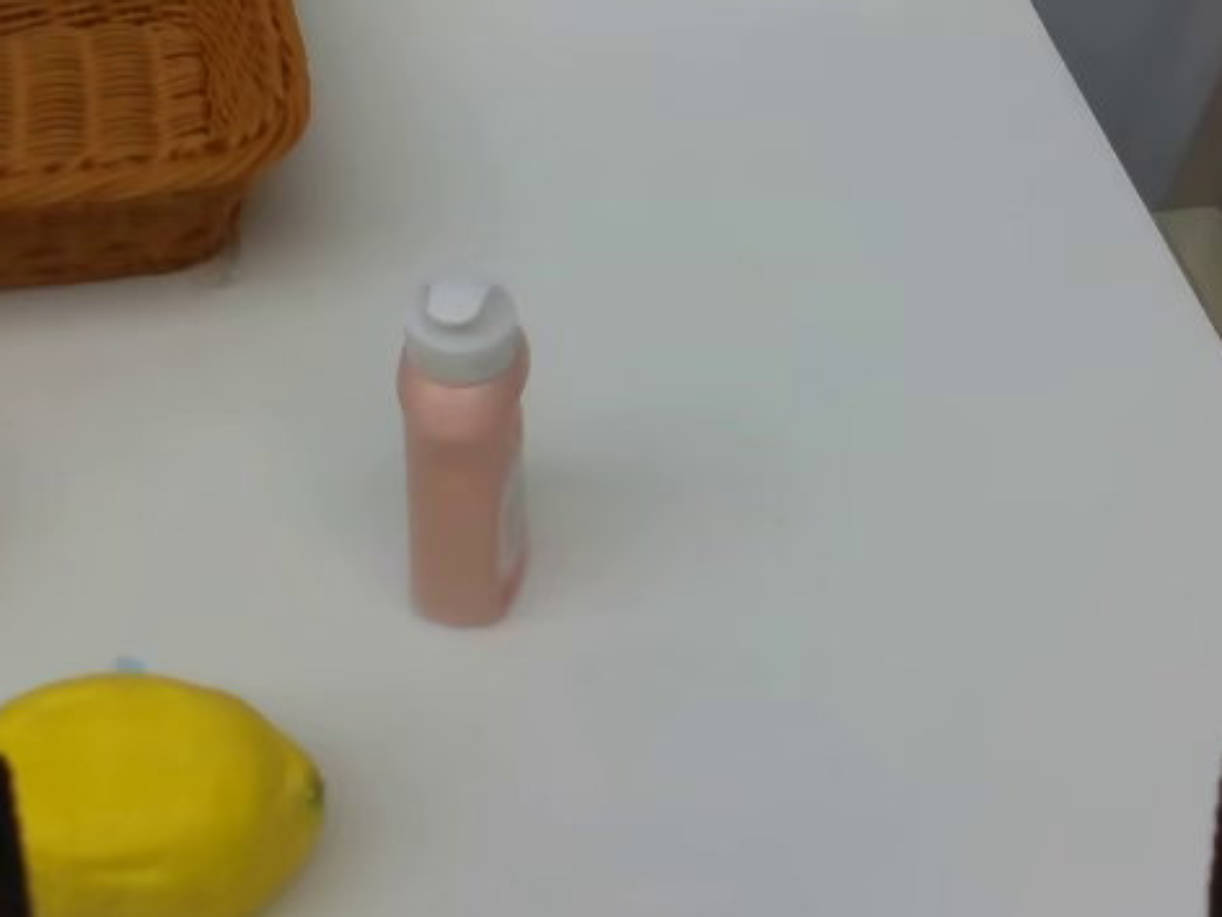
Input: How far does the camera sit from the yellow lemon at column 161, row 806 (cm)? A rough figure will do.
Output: 35
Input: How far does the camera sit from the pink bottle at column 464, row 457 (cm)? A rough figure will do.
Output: 41
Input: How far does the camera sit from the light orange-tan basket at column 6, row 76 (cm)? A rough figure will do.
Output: 61
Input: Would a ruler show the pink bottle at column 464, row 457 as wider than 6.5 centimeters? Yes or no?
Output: No.
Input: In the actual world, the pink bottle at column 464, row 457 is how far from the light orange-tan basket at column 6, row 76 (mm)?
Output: 310
